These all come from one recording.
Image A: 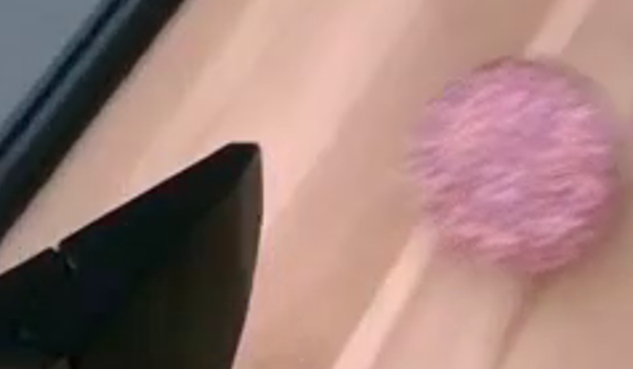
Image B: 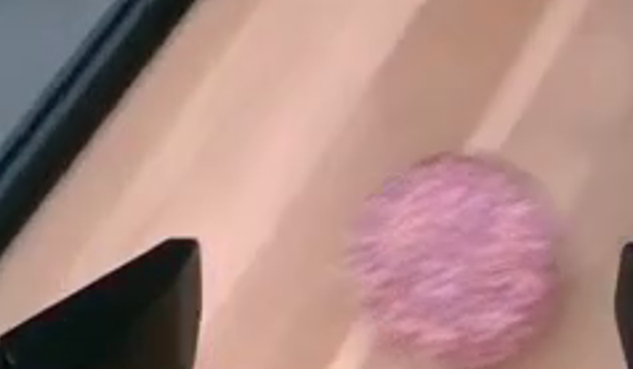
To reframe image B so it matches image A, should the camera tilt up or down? down
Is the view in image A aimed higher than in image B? no
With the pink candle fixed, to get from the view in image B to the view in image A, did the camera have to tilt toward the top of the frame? no
